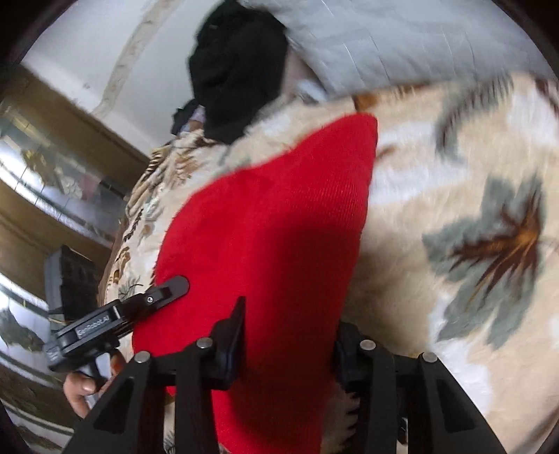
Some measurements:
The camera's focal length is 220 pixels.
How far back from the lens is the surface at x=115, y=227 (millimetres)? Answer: 944 millimetres
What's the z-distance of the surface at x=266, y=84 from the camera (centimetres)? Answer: 36.7 centimetres
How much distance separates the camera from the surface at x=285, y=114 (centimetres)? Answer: 32.4 centimetres
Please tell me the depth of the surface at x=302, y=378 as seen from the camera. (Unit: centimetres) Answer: 8.0 centimetres
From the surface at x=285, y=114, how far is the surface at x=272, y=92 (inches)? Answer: 5.1 inches
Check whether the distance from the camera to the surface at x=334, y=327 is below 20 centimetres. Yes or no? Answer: Yes
